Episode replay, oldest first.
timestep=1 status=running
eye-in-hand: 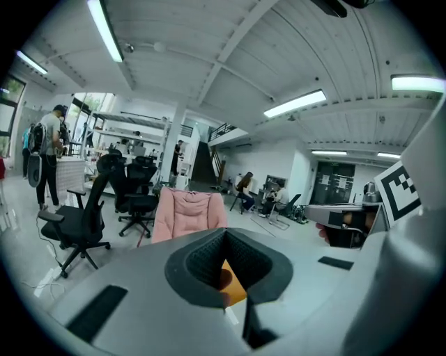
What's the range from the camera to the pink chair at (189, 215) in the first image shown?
0.94 m, roughly.
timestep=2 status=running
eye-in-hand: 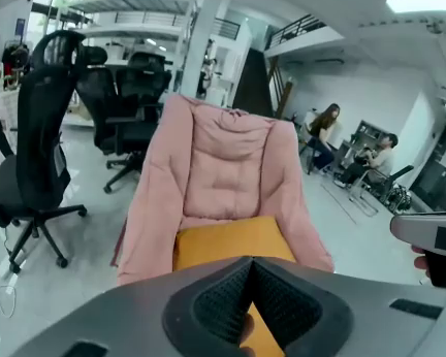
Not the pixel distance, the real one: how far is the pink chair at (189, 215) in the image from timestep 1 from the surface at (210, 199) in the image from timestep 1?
Around 0.27 m.
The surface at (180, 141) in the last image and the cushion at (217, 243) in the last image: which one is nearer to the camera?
The cushion at (217, 243) in the last image is the nearer one.
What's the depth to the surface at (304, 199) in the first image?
It's about 4.12 m away.
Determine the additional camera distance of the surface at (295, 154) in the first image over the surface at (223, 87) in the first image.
About 1.38 m.
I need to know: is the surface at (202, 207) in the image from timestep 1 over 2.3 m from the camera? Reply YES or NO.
NO
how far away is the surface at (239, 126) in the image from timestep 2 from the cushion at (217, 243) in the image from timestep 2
Straight line: 0.50 m.
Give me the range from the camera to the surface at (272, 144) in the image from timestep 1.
4.03 m, roughly.
